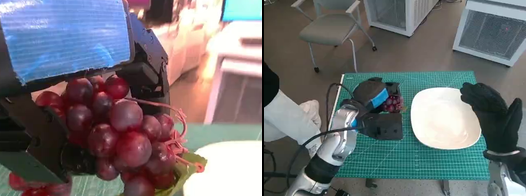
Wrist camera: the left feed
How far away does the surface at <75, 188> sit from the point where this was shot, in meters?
About 0.275 meters.
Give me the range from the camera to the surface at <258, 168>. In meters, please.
About 0.294 meters.
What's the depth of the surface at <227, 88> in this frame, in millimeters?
About 1456 millimeters.
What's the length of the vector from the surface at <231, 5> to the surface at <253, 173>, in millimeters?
About 1089 millimeters.
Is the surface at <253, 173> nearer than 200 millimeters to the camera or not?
No.
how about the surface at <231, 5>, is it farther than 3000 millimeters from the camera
No.
